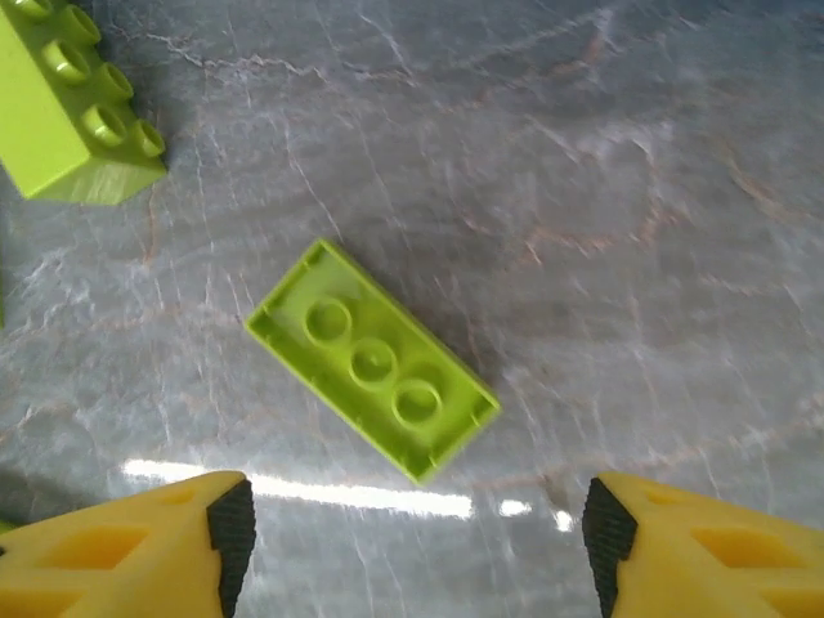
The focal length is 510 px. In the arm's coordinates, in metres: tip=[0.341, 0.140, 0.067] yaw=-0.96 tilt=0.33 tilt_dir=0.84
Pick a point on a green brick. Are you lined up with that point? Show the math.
Green brick: pixel (332, 327)
Where the gripper would land: (431, 413)
Offset right in the picture ~ -0.027 m
Offset up in the picture ~ 0.024 m
Picture right, in the arm's axes = (cos(yaw), sin(yaw)) = (cos(-0.96), sin(-0.96)) = (0.574, -0.819)
Picture up, in the arm's axes = (-sin(yaw), cos(yaw)) = (0.819, 0.574)
Move = offset right * picture right + offset up * picture up = -0.027 * (0.574, -0.819) + 0.024 * (0.819, 0.574) = (0.004, 0.036) m
Target = tip + move = (0.341, 0.140) + (0.004, 0.036) = (0.345, 0.176) m
Distance to move = sqrt(0.004**2 + 0.036**2) = 0.036 m
Lined up (within 0.02 m)? 0.036 >= 0.02, so no
